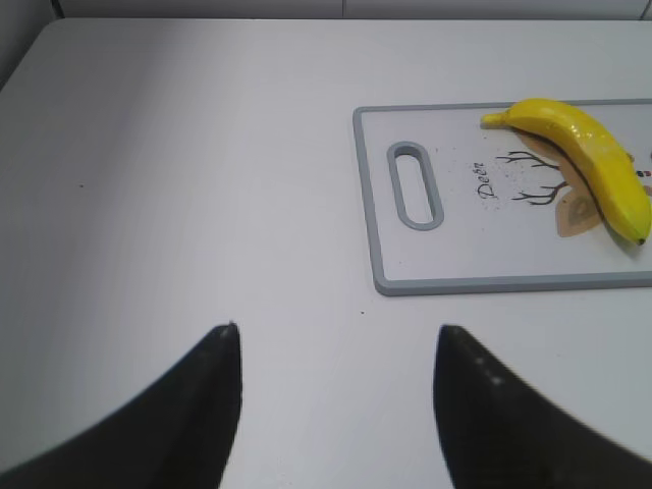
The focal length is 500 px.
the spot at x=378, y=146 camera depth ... 492mm.
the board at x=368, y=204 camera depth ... 443mm.
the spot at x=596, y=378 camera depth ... 351mm.
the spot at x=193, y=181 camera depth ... 465mm.
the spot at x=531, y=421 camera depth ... 78mm.
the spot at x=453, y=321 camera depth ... 378mm.
